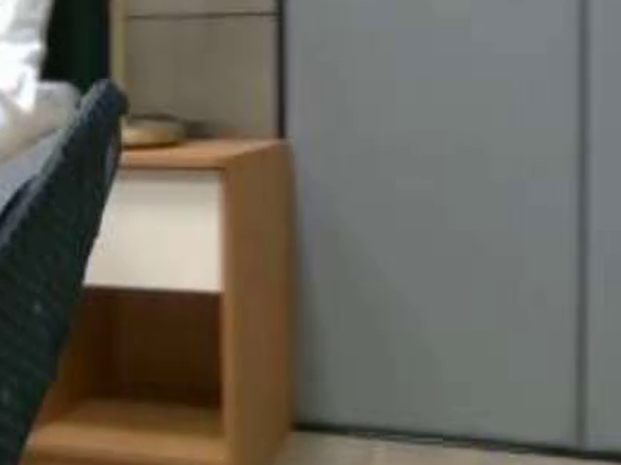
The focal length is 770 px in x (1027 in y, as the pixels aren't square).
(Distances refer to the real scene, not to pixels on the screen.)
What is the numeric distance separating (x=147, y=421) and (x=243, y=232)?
1.086 feet

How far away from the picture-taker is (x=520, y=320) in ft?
4.289

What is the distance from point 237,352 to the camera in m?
1.192

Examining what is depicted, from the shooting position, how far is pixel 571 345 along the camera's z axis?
50.55 inches

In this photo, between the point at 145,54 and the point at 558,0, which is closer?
the point at 558,0

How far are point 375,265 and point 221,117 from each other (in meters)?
0.347

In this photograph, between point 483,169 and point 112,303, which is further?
point 112,303

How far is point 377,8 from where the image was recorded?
4.319 ft

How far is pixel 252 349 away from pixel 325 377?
9.01 inches

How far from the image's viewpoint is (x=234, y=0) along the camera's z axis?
4.552 feet

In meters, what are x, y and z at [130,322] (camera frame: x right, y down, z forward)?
(-0.331, 0.122, 1.500)

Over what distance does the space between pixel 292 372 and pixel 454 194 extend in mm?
387

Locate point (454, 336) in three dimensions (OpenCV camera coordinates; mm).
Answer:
(255, 136, 1349)

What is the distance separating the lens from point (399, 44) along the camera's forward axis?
4.304ft

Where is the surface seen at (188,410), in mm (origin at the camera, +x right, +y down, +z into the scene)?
(-205, 227, 1379)

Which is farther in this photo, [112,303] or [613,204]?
[112,303]

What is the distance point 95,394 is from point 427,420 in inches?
23.75

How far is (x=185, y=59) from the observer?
4.693 feet

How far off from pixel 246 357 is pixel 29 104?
45.8cm

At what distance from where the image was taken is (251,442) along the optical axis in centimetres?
126.3

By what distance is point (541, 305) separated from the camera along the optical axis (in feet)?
4.237
